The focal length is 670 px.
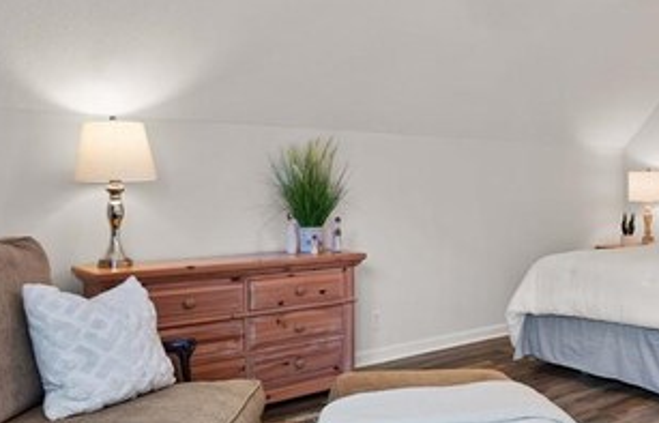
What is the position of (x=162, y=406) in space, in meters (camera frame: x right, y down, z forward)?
(-0.50, 0.60, 2.23)

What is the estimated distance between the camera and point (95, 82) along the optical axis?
3501 millimetres

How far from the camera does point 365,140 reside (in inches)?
177

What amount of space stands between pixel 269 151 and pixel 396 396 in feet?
7.63

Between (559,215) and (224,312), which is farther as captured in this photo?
(559,215)

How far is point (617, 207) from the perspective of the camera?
5.95 metres

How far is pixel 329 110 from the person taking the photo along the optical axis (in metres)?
4.23

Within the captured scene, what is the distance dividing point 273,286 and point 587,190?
337 cm

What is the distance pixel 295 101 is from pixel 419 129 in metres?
1.04

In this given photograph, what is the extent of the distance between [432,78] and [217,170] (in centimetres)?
147

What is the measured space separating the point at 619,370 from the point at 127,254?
276cm

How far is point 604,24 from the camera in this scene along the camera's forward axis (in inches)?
175

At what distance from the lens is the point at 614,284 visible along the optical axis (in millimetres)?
3607

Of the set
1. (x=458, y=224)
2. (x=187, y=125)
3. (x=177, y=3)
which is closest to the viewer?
(x=177, y=3)

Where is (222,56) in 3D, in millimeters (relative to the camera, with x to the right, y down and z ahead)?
(-541, -817, 3652)

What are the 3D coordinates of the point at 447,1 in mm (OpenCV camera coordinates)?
(692, -1229, 3805)

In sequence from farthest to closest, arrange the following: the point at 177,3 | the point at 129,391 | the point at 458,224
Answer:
the point at 458,224 > the point at 177,3 > the point at 129,391

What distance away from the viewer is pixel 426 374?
7.97ft

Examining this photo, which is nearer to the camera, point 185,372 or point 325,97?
point 185,372

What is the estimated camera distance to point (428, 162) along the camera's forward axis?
479cm

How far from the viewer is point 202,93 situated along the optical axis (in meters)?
3.80

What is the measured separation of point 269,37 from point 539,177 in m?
2.78

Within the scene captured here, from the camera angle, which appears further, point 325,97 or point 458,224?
point 458,224
